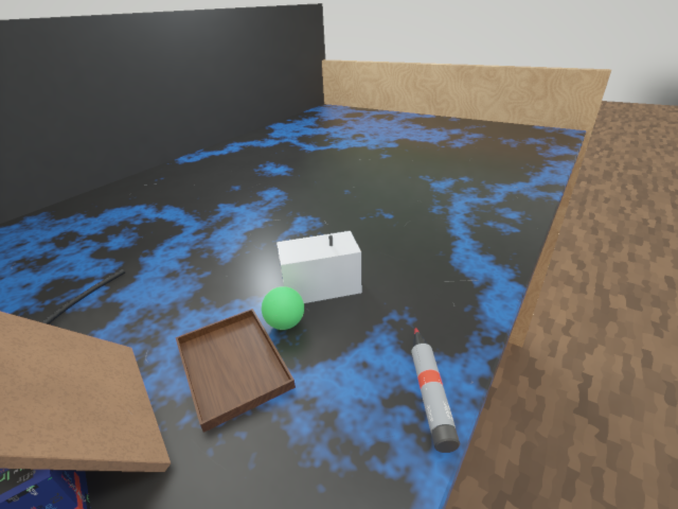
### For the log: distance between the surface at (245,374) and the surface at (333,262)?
5.1 inches

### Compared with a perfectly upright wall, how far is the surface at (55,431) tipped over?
38°

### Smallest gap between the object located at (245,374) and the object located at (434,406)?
3.8 inches

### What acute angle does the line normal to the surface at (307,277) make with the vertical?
90°

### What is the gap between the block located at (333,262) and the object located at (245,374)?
1.3 inches

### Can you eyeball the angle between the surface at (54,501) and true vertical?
0°

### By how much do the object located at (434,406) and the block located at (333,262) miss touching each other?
3.1 inches

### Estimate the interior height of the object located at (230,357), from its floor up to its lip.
0.3 inches

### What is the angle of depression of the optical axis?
34°

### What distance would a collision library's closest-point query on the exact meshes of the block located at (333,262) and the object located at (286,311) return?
0.2 inches

